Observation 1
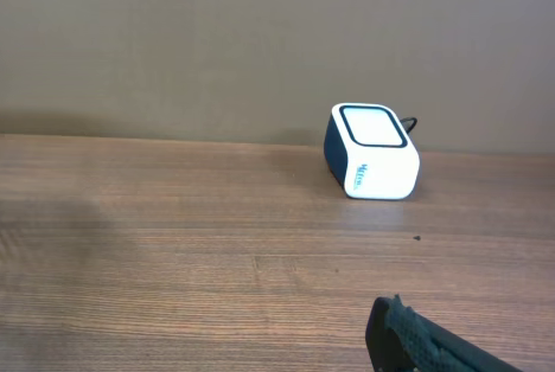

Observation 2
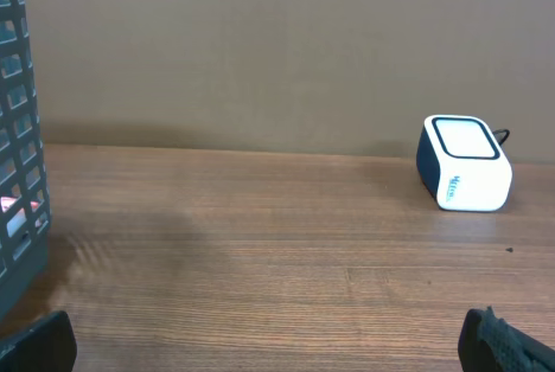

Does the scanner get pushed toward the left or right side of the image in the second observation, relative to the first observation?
right
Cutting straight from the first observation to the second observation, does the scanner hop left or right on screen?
right
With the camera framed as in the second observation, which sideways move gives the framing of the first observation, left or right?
right
